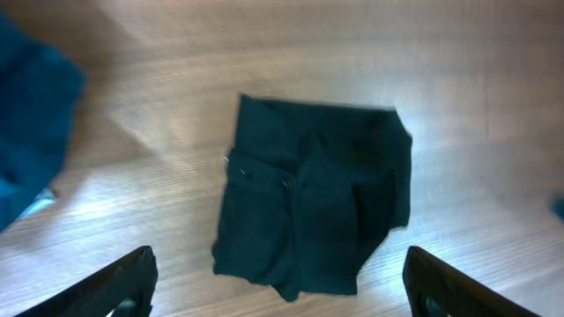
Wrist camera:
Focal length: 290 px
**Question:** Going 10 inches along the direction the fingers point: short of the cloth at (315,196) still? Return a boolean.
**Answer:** False

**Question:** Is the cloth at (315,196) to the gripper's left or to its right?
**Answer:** right

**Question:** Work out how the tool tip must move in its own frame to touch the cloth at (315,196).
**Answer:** 1.2 inches right, 3.1 inches down, 6.2 inches forward

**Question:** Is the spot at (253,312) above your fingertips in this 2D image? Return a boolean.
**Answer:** False

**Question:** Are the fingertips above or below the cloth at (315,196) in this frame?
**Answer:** Below

